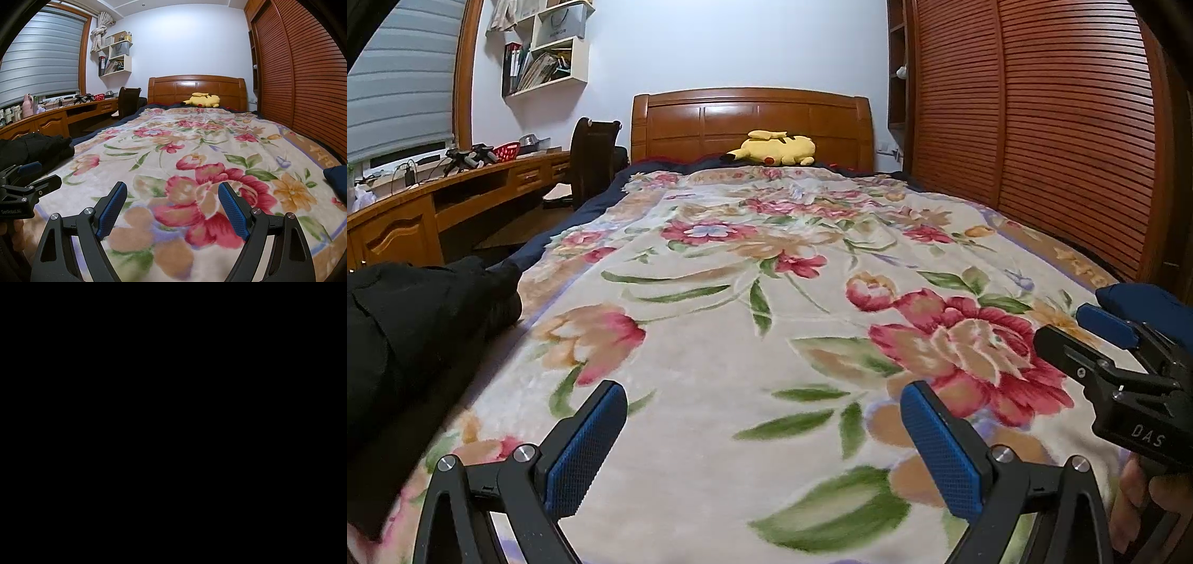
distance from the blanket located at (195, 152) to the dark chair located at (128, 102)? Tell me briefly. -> Best guess: 40.8 inches.
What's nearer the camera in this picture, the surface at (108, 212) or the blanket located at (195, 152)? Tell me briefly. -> Should be the surface at (108, 212).
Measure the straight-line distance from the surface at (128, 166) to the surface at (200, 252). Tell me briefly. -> They're about 9.5 inches apart.
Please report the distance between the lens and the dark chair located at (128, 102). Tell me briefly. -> That's 46.1 inches.
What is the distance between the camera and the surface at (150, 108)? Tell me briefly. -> The depth is 54.5 inches.
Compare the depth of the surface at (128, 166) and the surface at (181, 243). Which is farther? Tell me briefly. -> The surface at (128, 166) lies farther out.
